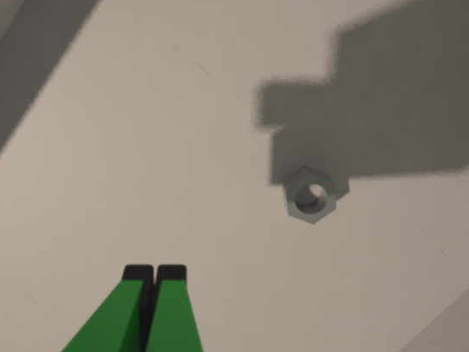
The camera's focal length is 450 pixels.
nearest to tool tip (pixel <2, 40> vs pixel <104, 128>):
pixel <104, 128>
planar gripper move to the bin at <196, 146>:
right: 0.9 cm and up: 2.2 cm
the nut at <315, 206> L-R distance from jaws:
right: 5.0 cm
camera range to the nut at <315, 206>:
15.5 cm
